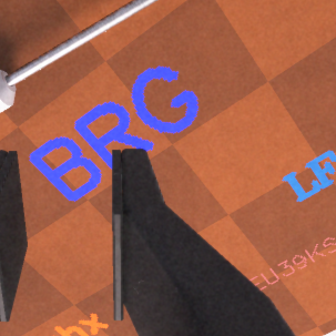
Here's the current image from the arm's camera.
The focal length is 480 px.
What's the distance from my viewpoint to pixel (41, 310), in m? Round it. around 0.19 m
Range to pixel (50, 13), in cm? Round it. around 13 cm
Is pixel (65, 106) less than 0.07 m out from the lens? nope
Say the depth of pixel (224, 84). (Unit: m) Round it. around 0.15 m
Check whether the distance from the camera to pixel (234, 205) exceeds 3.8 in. yep
